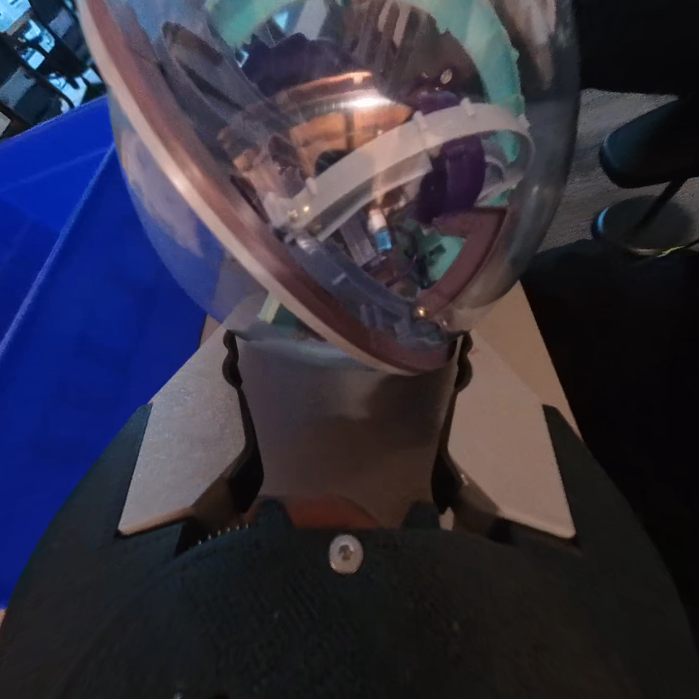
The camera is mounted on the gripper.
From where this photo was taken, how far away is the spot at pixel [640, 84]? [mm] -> 222 mm
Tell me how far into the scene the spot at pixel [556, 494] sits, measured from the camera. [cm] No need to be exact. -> 6 cm
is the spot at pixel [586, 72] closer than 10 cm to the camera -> nope
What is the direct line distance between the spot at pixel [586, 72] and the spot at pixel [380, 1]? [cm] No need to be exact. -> 26 cm
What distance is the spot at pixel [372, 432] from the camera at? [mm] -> 161 mm
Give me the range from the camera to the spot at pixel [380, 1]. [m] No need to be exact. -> 0.06 m
